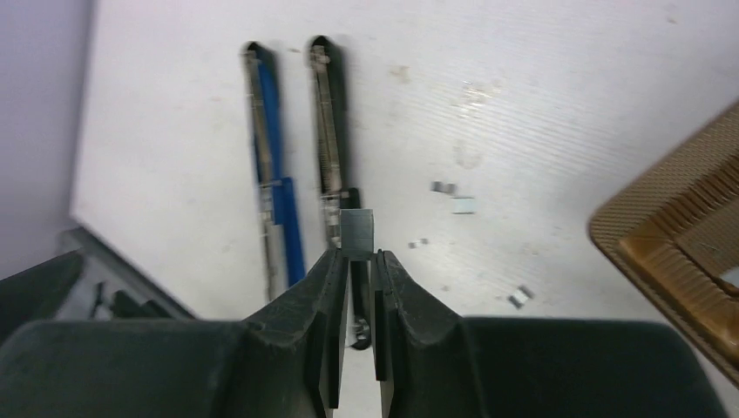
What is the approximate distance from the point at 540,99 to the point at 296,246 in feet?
0.85

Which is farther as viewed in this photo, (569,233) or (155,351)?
(569,233)

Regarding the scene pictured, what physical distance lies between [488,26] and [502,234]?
0.16m

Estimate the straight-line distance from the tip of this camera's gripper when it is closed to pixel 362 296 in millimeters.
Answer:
205

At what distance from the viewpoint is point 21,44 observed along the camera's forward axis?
51.5cm

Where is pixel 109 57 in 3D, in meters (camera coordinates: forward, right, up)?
(0.543, -0.374, 0.220)

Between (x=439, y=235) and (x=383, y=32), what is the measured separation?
18.5 centimetres

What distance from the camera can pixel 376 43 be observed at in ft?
1.11

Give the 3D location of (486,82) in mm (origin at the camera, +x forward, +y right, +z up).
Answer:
(293, 93, 98)

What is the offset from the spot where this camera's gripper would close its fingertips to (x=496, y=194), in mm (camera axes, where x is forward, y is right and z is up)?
(146, 104, 29)

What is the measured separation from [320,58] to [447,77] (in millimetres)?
113

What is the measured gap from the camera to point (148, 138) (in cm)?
51.1

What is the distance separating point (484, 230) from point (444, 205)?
38 mm

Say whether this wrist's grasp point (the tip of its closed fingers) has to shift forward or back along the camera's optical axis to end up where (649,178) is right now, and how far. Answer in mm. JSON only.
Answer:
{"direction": "forward", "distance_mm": 59}

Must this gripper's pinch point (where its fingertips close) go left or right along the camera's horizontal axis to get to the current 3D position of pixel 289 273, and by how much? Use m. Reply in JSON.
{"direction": "left", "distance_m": 0.075}

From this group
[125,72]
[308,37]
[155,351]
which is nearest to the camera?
[155,351]

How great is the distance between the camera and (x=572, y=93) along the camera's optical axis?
0.27 meters

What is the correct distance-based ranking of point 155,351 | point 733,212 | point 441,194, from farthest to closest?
point 441,194 > point 733,212 > point 155,351

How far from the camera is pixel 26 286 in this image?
19.4 centimetres

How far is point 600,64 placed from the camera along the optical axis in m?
0.26

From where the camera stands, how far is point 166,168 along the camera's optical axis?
0.50 m

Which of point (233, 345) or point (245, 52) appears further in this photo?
point (245, 52)

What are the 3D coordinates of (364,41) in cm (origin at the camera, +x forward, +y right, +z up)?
(34.2, -0.2, 15.2)

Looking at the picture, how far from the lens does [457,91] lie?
1.000 feet

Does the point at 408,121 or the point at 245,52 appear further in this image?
the point at 245,52

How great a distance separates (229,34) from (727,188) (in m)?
0.46

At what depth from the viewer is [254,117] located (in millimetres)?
376
